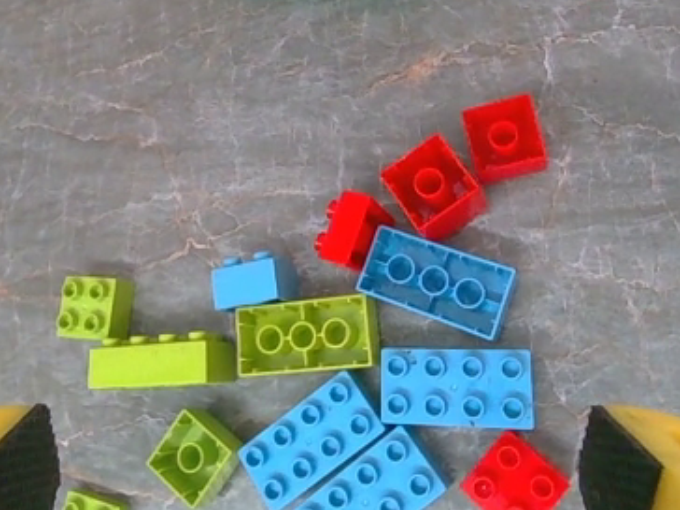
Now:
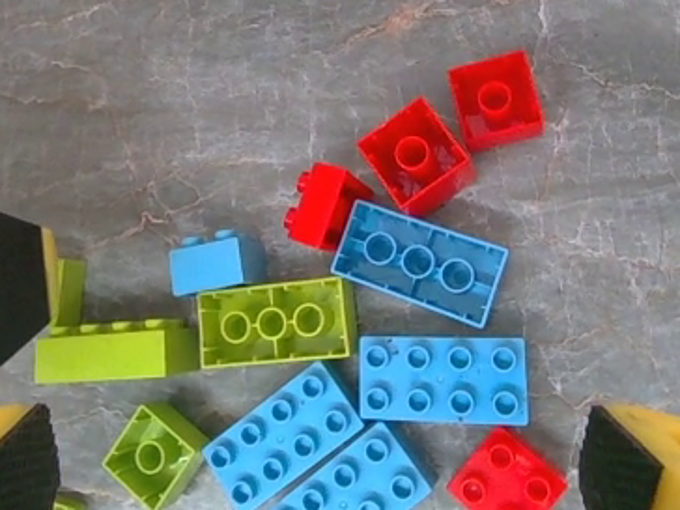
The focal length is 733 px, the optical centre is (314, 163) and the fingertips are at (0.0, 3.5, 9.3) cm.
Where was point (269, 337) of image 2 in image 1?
[300, 348]
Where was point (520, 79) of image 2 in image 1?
[526, 119]
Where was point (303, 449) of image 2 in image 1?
[329, 450]
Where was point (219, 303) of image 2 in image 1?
[255, 318]
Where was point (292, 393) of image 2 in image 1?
[320, 399]
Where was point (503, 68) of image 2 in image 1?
[511, 109]
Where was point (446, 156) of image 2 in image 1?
[459, 187]
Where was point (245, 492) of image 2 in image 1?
[276, 489]
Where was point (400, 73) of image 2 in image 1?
[420, 115]
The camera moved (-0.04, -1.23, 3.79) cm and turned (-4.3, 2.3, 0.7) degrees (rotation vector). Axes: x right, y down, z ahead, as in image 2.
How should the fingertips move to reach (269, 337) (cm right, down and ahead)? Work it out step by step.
Match in image 1: (300, 348)
Lens distortion: small
With the camera's turn undone = (300, 348) rotated by (4.3, -2.3, -0.7) degrees = (273, 291)
Disparity in y = 291 - 337 = -46 px
Pixels from centre = 291 - 163 = 128 px
Depth = (focal length · move down - pixels from centre · move ahead) / disparity = (733 · (-1.23) - 128 · 3.79) / (-46) = (-901.59 - 485.12) / (-46) = -1386.71 / (-46) = 30.1 cm
Right of the camera = (x - centre x) · depth / focal length = (269 - 314) · 30.1 / 733 = -1.8 cm
Down from the camera = (y - centre y) · depth / focal length = (337 - 163) · 30.1 / 733 = 7.1 cm
Offset = (right, down, depth) - fingertips = (-1.8, 7.1, 30.1) - (0.0, 3.5, 9.3) = (-1.8, 3.6, 20.8) cm
Would closing now pinch that exact spot? no
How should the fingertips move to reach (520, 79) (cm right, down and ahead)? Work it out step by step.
Match in image 1: (526, 119)
Lens distortion: small
With the camera's turn undone = (526, 119) rotated by (4.3, -2.3, -0.7) degrees = (495, 62)
Disparity in x = 495 - 520 = -25 px
Pixels from centre = 495 - 314 = 181 px
Depth = (focal length · move right - pixels from centre · move ahead) / disparity = (733 · (-0.04) - 181 · 3.79) / (-25) = (-29.32 - 685.99) / (-25) = -715.31 / (-25) = 28.6 cm
Right of the camera = (x - centre x) · depth / focal length = (520 - 314) · 28.6 / 733 = 8.0 cm
Down from the camera = (y - centre y) · depth / focal length = (79 - 163) · 28.6 / 733 = -3.3 cm
Offset = (right, down, depth) - fingertips = (8.0, -3.3, 28.6) - (0.0, 3.5, 9.3) = (8.0, -6.8, 19.3) cm
Would closing now pinch that exact spot? no
